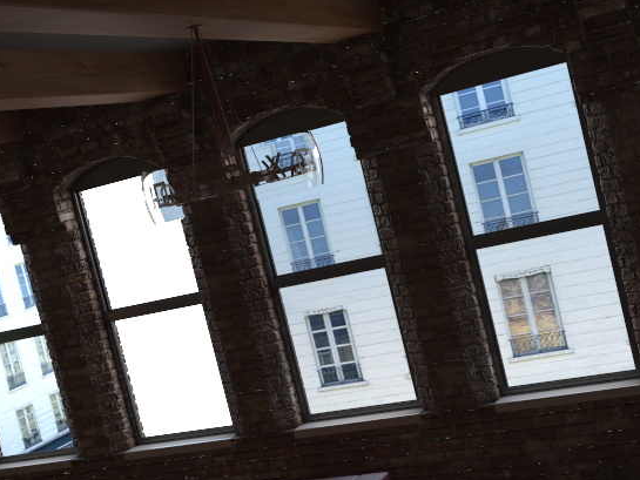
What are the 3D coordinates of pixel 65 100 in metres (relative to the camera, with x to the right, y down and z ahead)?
(-1.47, -0.81, 6.05)

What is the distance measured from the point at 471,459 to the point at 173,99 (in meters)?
3.07

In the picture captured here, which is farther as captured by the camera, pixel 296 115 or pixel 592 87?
pixel 296 115

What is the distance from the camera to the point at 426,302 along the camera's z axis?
6648mm

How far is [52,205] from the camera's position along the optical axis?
7718 millimetres

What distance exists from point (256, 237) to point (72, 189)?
62.4 inches

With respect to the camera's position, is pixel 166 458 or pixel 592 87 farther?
pixel 166 458

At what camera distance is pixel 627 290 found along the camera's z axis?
617 cm

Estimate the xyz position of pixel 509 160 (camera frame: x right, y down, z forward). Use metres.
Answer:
(1.18, -0.50, 6.48)

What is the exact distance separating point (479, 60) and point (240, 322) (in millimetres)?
2433

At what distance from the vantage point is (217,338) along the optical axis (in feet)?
24.2

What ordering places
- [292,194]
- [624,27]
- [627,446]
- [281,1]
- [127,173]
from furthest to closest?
[127,173], [292,194], [627,446], [624,27], [281,1]

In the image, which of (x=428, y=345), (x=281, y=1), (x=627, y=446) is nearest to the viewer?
(x=281, y=1)

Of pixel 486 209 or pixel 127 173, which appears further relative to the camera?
pixel 127 173

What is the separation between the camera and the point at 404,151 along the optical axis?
655 centimetres

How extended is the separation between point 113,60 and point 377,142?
171 centimetres

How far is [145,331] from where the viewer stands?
308 inches

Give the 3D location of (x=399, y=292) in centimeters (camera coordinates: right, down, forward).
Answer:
(52, 34, 678)

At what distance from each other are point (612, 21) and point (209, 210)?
2751 mm

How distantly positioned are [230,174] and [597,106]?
2.71m

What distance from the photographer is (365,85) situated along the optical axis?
640cm

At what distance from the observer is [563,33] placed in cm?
599

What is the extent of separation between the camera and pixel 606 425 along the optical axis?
6286 mm
